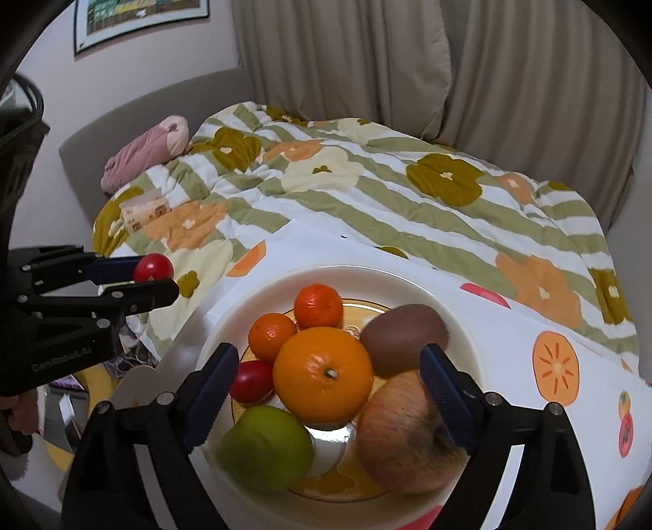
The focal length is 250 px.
Range to point 334,318?
Options: 11.5 inches | 7.1 inches
Answer: 7.1 inches
Range to point 261,295?
Options: 3.7 inches | 7.5 inches
Answer: 7.5 inches
Range to point 155,148?
Options: 52.7 inches | 11.8 inches | 24.9 inches | 111.4 inches
Answer: 24.9 inches
Range to point 453,102?
Options: 47.2 inches | 126.3 inches | 77.2 inches | 28.8 inches
Answer: 28.8 inches
